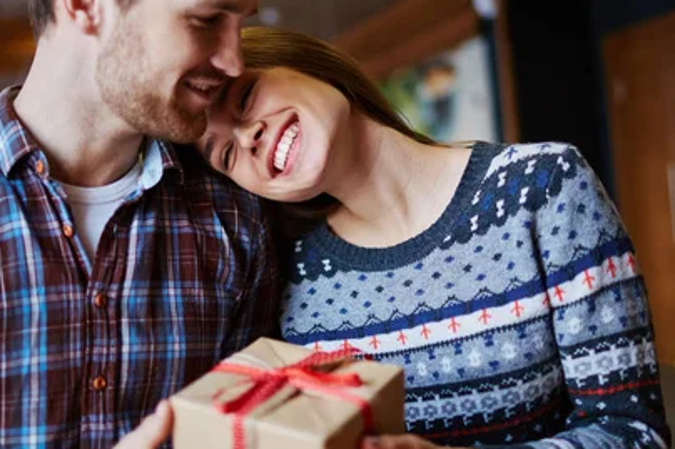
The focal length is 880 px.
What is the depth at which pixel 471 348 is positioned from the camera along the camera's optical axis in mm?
1434

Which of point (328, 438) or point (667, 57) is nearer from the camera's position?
point (328, 438)

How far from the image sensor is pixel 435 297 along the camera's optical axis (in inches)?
57.7

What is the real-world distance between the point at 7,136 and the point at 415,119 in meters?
7.60

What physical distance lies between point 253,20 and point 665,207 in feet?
13.3

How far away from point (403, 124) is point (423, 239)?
25cm

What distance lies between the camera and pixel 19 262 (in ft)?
4.25

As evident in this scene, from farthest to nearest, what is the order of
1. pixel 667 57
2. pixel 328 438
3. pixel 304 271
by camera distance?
1. pixel 667 57
2. pixel 304 271
3. pixel 328 438

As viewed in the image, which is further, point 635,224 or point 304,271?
point 635,224

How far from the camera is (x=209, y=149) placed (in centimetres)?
147

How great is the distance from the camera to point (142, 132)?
1.36 m

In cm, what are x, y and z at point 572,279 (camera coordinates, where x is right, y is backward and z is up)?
(36, -136, -8)

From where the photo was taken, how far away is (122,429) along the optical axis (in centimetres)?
134

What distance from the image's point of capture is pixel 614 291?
4.34 feet

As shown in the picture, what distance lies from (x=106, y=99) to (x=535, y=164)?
0.69 metres

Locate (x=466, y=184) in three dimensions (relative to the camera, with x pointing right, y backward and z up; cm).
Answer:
(22, -151, 7)

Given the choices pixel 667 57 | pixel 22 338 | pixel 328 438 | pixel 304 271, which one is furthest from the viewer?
pixel 667 57

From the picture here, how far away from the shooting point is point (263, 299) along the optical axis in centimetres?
154

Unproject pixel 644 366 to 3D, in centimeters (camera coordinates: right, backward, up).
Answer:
(45, -131, -21)

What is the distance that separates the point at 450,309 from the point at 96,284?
572 mm

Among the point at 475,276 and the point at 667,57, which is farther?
the point at 667,57

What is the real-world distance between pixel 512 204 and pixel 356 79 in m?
0.38

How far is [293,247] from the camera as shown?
164 cm
